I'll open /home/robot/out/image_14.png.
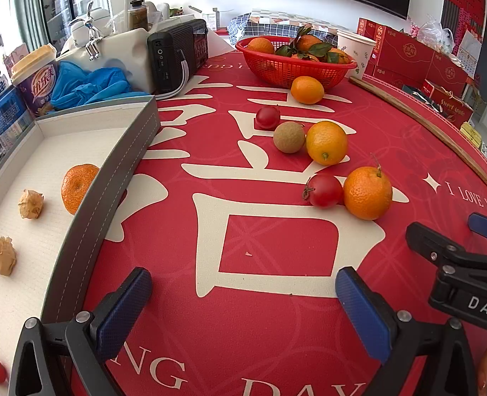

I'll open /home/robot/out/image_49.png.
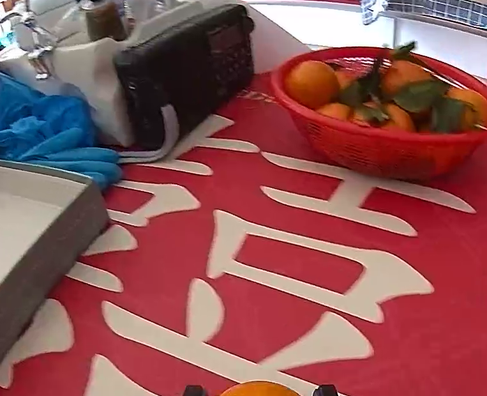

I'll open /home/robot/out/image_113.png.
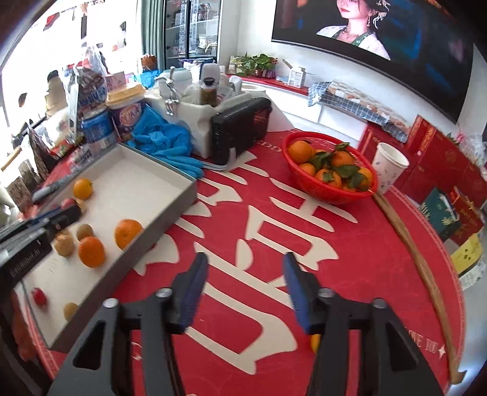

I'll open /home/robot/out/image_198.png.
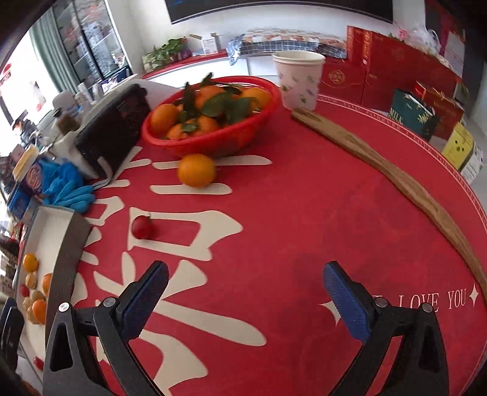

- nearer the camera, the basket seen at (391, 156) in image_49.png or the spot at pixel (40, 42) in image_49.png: the basket seen at (391, 156) in image_49.png
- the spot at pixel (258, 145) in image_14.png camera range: 0.18 m
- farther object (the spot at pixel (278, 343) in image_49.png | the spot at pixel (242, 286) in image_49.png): the spot at pixel (242, 286) in image_49.png
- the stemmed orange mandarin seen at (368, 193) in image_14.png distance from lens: 0.11 m
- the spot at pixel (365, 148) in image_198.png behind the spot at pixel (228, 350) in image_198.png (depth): 0.07 m
